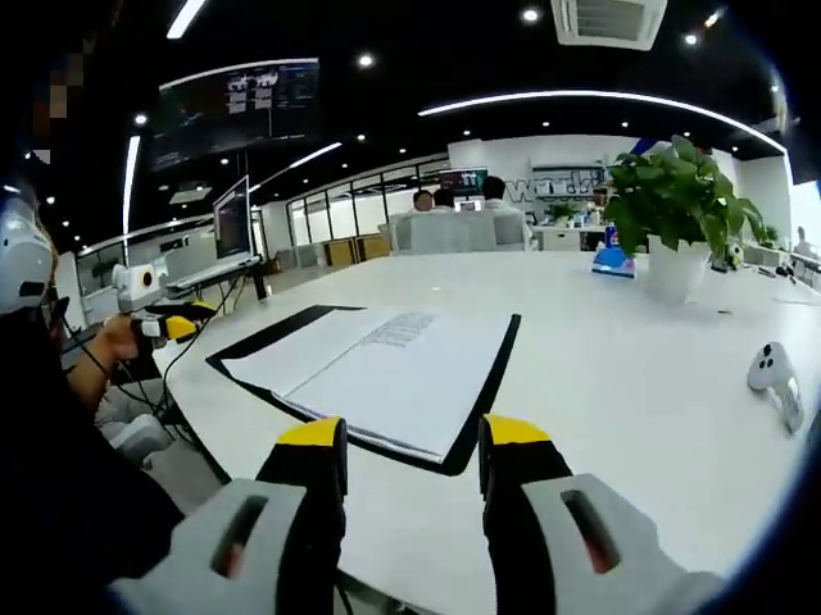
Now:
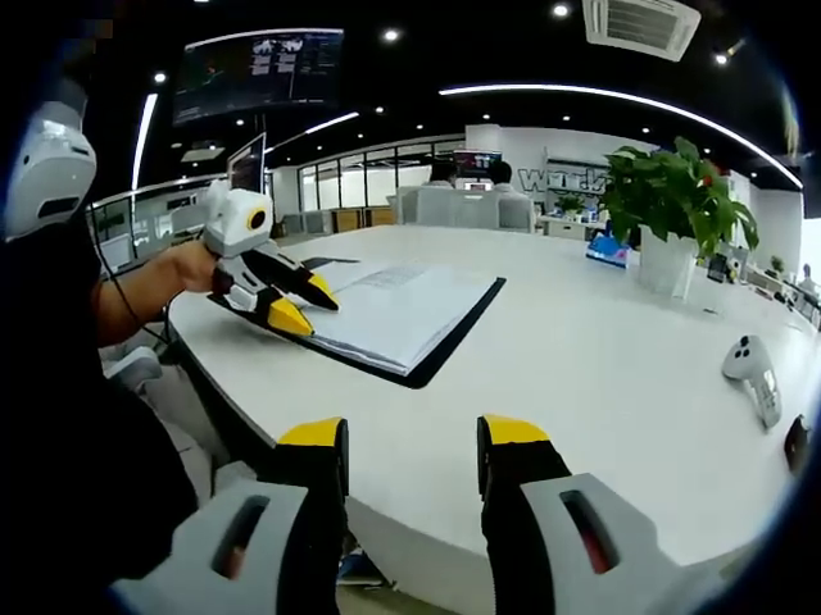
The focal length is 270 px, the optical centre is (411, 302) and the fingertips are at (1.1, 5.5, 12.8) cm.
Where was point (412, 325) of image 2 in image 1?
[439, 396]
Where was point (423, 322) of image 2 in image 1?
[451, 391]
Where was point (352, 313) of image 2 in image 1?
[366, 384]
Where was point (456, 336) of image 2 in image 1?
[485, 400]
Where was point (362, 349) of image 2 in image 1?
[388, 437]
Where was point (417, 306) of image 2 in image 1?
[437, 367]
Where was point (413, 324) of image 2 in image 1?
[440, 394]
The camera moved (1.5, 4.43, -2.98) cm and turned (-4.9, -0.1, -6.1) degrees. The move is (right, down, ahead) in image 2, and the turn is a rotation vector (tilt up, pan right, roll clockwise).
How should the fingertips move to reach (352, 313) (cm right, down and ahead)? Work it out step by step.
Same point in image 1: (366, 384)
Lens distortion: too large to triangulate
Depth ≈ 30.6 cm
Right of the camera ≈ -6.9 cm
Down from the camera ≈ 1.2 cm
From the fingertips = (right, down, depth) − fingertips = (-6.9, 1.2, 30.6) − (1.1, 5.5, 12.8) = (-8.0, -4.3, 17.8) cm
Between the fingers? no
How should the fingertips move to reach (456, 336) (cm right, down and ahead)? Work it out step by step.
Same point in image 1: (485, 400)
Lens distortion: too large to triangulate
Depth ≈ 27.5 cm
Right of the camera = (x − centre x) × depth / focal length = (456 − 411) × 27.5 / 270 = 4.6 cm
Down from the camera = (y − centre y) × depth / focal length = (336 − 302) × 27.5 / 270 = 3.5 cm
From the fingertips = (right, down, depth) − fingertips = (4.6, 3.5, 27.5) − (1.1, 5.5, 12.8) = (3.5, -2.0, 14.7) cm
Between the fingers? no
